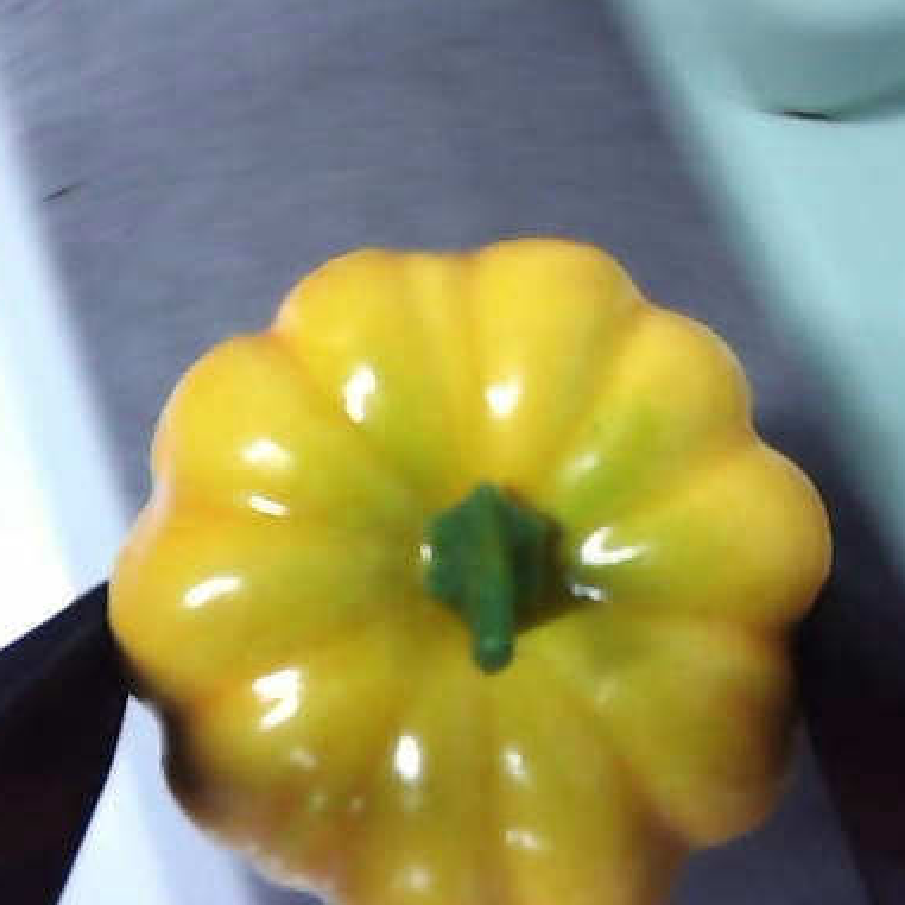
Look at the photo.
Operator: Where do I need to move, side to side and up and down, to be pointing at the pumpkin?
Robot: 0.0 inches to the right, then 0.7 inches up
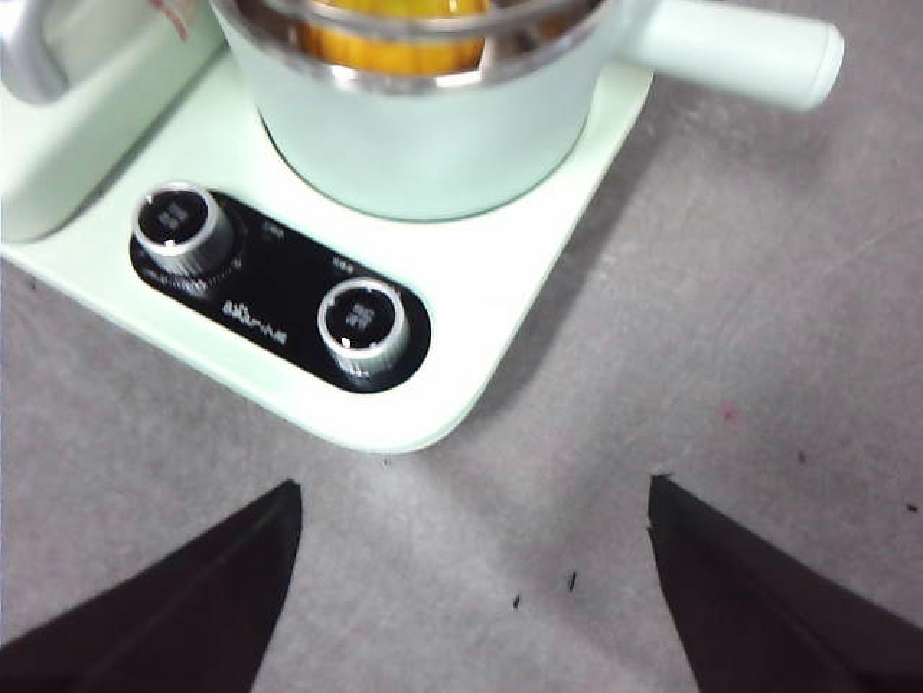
Operator: Where do I need to move, side to side and up and down, to be pointing at the pumpkin located at (400, 57)?
Robot: 0.9 inches to the left, then 3.2 inches up
